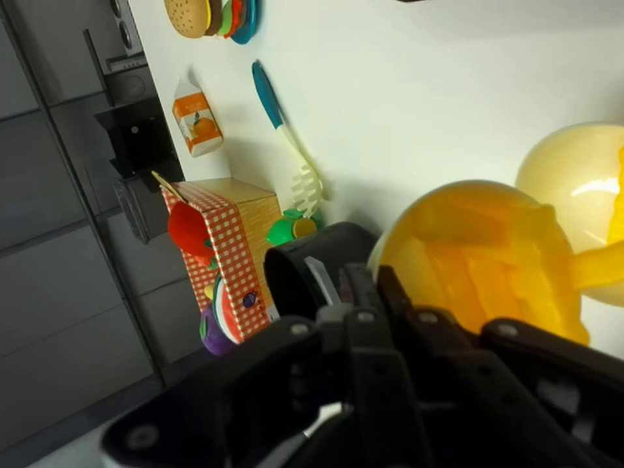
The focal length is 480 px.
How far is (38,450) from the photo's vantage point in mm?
2787

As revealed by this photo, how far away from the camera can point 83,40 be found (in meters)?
2.34

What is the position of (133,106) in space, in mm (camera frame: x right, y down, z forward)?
(-859, -616, 2241)

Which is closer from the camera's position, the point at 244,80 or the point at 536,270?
the point at 536,270

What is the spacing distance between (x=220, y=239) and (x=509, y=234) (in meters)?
0.39

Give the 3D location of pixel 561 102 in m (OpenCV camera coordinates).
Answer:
(0.120, -0.064, 0.241)

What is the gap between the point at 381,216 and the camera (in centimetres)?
40.4

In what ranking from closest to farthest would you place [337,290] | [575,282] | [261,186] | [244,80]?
[575,282] < [337,290] < [244,80] < [261,186]

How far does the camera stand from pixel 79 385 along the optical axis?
282.6cm

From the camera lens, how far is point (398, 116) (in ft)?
1.11

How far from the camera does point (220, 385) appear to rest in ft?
0.32

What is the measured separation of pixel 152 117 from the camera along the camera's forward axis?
2.25m

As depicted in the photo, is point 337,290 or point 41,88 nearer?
point 337,290

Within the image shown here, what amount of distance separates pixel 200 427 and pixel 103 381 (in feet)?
10.52

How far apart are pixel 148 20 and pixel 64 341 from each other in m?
2.51

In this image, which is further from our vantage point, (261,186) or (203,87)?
(203,87)

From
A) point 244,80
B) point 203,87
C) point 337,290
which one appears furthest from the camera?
point 203,87

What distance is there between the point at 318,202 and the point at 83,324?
2.70 m

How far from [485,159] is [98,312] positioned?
286.7 centimetres

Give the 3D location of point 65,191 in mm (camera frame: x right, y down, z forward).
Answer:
(-1347, -233, 2515)

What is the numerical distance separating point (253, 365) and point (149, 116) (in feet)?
7.69

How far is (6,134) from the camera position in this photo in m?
2.32

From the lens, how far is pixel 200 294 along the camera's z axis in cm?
71.6
